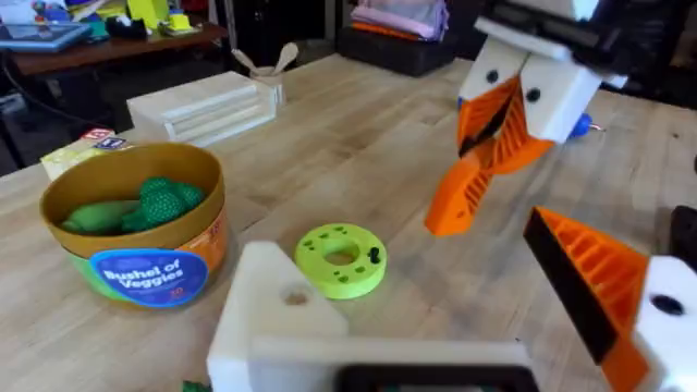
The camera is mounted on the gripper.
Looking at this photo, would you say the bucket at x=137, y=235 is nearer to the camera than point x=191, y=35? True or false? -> true
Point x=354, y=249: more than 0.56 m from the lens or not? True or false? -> false
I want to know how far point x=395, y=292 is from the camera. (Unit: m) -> 0.370 m
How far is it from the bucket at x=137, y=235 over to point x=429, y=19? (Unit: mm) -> 726 mm
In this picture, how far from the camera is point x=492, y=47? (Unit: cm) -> 29.8 cm
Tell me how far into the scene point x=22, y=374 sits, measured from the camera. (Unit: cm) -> 29.7 cm
